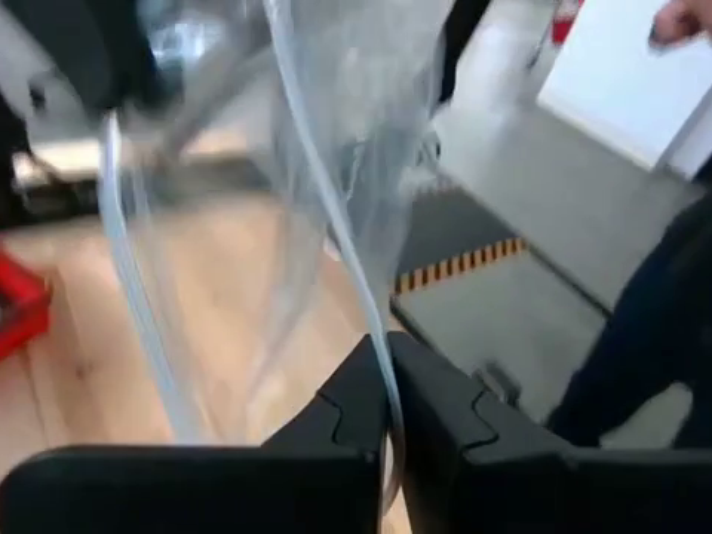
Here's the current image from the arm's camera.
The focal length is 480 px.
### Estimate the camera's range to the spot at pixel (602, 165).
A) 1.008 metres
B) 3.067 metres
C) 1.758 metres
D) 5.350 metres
B

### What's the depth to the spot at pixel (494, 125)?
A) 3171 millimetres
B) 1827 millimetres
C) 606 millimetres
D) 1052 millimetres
A

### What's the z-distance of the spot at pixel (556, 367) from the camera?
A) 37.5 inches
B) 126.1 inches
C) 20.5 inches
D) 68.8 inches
D

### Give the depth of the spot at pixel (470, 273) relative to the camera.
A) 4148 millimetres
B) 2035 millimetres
B

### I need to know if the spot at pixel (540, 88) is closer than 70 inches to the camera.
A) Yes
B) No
B

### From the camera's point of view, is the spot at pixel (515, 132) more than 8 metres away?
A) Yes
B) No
B

